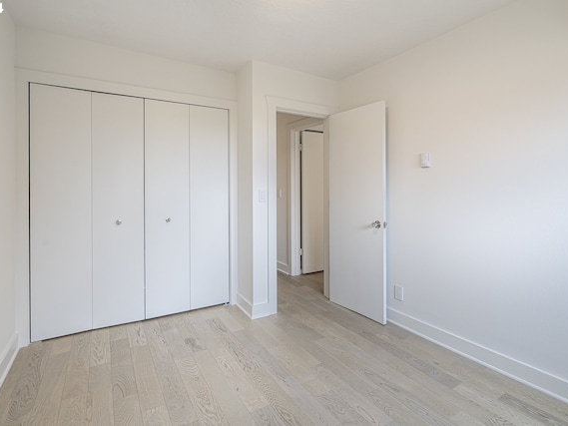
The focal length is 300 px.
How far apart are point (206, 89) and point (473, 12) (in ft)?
7.25

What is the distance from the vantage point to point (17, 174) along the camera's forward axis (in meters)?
2.14

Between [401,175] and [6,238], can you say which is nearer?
[6,238]

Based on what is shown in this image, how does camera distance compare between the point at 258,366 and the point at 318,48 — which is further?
the point at 318,48

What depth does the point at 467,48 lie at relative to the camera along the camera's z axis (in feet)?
7.06

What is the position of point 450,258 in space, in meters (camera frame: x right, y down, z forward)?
(1.26, 0.35, 2.31)

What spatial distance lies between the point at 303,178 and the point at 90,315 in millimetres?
2912

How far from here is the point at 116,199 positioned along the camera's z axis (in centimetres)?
251

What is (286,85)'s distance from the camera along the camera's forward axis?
9.64ft

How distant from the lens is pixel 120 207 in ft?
8.31

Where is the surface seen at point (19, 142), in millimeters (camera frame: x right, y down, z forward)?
(-1930, -517, 2138)

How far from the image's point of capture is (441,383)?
187 centimetres

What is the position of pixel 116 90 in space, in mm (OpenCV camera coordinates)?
(-1406, -1027, 2472)

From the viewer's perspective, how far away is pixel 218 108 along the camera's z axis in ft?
9.70

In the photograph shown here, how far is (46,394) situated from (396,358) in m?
2.22

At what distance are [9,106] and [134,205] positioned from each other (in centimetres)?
105

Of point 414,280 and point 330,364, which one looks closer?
point 330,364

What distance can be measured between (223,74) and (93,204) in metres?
1.72

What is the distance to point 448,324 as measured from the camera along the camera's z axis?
233cm

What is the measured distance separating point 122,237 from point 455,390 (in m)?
2.67

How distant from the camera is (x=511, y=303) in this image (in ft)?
6.49
